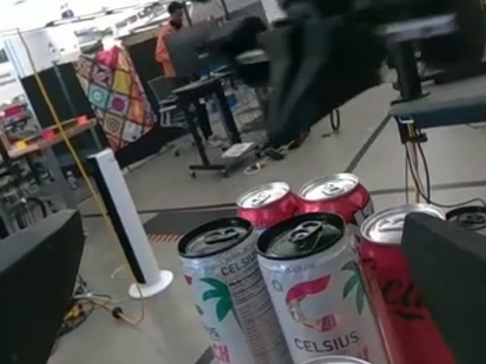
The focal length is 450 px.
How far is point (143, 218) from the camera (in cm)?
405.6
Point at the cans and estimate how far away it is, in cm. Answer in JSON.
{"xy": [324, 286], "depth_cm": 23.7}
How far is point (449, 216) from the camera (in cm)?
50.0
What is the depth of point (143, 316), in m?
2.509
